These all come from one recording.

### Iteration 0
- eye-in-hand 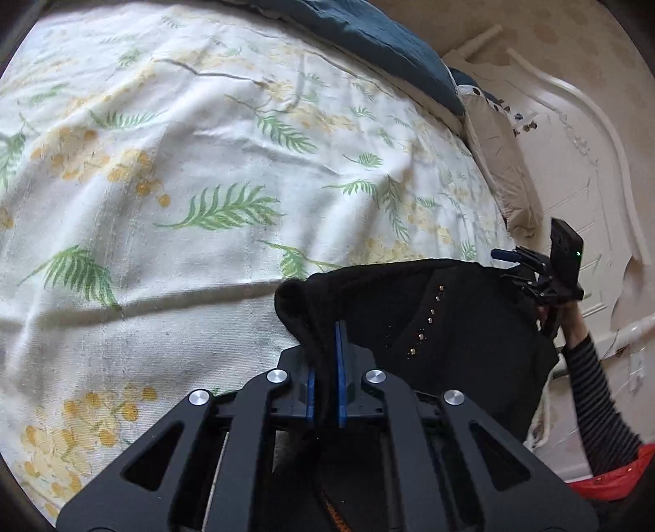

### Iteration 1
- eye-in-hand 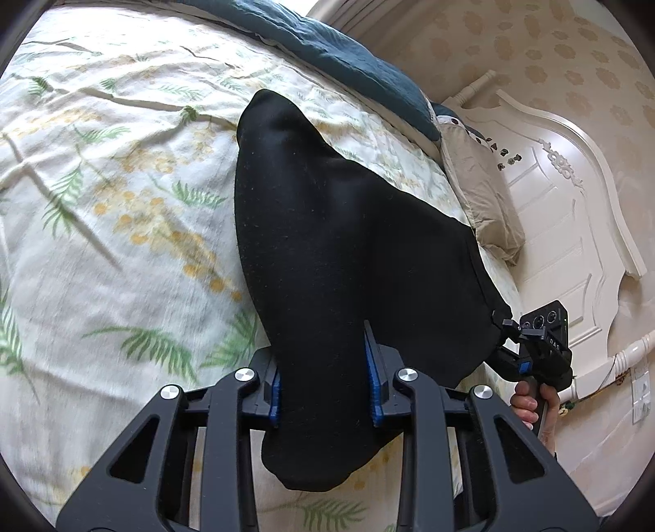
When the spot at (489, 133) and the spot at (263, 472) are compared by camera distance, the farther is the spot at (489, 133).
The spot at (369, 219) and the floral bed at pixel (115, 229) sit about 163 millimetres from each other.
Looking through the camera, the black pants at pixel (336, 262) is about 120 millimetres away.
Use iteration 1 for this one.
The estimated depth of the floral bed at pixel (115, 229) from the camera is 98 millimetres.
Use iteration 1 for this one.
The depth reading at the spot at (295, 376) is 90 millimetres.
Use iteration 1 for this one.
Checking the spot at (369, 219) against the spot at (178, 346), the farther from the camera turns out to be the spot at (369, 219).
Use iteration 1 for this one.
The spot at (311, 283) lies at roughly 107 millimetres from the camera.
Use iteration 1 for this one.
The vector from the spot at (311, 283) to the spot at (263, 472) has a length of 103 millimetres.
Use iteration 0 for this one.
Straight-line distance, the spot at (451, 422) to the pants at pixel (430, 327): 122 millimetres.
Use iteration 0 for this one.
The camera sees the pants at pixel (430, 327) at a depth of 169 millimetres.
